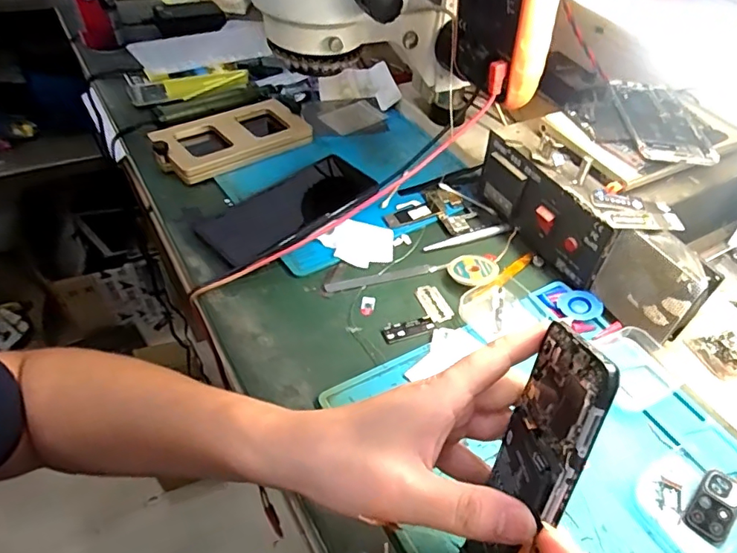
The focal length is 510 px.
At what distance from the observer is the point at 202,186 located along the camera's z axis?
0.556 m

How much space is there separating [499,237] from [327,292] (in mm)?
188

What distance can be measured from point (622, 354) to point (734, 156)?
0.240 m

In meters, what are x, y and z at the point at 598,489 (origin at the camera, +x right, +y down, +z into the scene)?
(0.155, 0.143, 0.318)

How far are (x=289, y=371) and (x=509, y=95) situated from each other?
0.280 meters

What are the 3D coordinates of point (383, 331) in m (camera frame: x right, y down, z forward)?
(0.014, 0.046, 0.422)

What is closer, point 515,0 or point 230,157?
point 515,0

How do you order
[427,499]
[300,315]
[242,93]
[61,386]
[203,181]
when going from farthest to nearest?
[242,93] → [203,181] → [300,315] → [61,386] → [427,499]

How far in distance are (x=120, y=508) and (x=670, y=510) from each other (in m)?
1.087

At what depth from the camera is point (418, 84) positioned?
61.0 cm

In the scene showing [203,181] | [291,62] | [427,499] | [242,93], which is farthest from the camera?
[242,93]

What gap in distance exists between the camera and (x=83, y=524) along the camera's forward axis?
1.056m

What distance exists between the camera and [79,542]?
3.378 feet

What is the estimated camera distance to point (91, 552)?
1.002m

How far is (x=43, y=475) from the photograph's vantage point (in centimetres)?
110.9

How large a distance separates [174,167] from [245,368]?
0.857 ft

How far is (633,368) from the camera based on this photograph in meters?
0.391

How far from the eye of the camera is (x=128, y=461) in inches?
12.77

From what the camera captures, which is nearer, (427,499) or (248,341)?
(427,499)

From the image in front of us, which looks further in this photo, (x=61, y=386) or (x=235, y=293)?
(x=235, y=293)

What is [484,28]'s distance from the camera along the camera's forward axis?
410 millimetres

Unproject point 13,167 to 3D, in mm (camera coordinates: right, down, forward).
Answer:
(-597, -183, 977)

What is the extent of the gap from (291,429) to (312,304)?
19.8 centimetres
